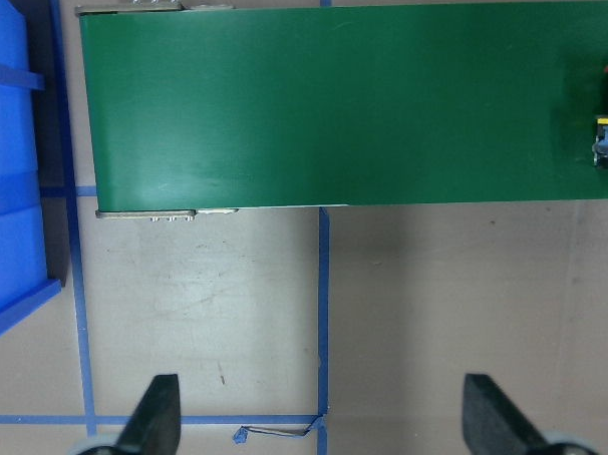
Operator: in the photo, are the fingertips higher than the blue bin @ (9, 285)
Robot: no
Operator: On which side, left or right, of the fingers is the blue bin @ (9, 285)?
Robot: left
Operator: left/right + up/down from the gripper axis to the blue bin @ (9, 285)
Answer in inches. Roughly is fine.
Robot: left: 10 in, down: 1 in
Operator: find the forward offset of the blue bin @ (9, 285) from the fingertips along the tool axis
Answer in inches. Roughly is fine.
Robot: 9 in
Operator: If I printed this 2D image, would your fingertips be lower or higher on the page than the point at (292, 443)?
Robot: higher
